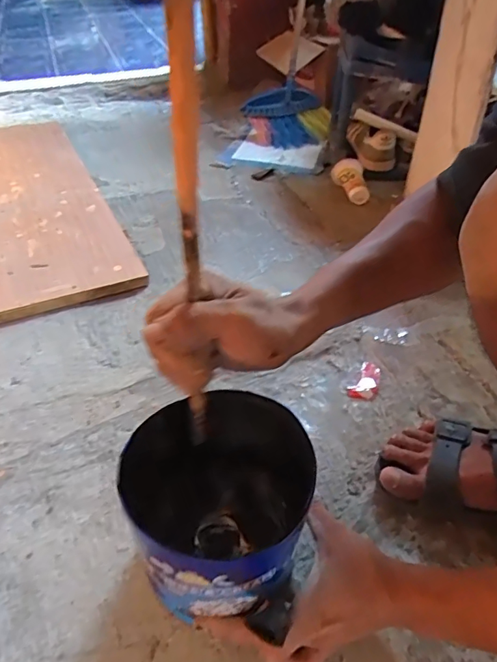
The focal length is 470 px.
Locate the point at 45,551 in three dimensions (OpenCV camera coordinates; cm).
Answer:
(-19.8, 21.6, 47.5)

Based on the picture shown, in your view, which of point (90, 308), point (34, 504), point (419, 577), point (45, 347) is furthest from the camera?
point (90, 308)

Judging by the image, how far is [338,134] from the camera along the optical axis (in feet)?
3.64

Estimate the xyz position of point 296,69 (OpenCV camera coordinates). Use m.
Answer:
(0.137, -0.749, 1.327)

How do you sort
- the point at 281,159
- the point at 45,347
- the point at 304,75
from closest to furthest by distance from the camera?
the point at 45,347 < the point at 281,159 < the point at 304,75

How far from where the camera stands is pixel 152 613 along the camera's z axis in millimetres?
439

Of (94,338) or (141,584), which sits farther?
(94,338)

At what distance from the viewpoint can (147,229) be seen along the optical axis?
0.88 m

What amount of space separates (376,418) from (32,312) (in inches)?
19.49

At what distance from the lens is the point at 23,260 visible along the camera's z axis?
75.5 cm

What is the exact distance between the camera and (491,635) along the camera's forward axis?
0.32m

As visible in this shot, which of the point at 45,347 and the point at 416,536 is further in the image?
the point at 45,347

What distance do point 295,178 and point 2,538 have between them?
92.0cm

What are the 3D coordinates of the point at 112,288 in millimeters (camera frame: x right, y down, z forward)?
(-206, -67, 722)

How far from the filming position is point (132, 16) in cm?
225.1

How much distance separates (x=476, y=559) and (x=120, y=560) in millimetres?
353

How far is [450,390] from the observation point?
0.63m

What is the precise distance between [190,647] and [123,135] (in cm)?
124.4

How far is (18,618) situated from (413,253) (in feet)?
1.56

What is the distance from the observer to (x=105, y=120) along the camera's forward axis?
137.6cm

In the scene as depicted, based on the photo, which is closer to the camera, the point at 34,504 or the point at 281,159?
the point at 34,504

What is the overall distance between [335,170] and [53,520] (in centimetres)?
86.3

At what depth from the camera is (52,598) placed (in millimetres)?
446
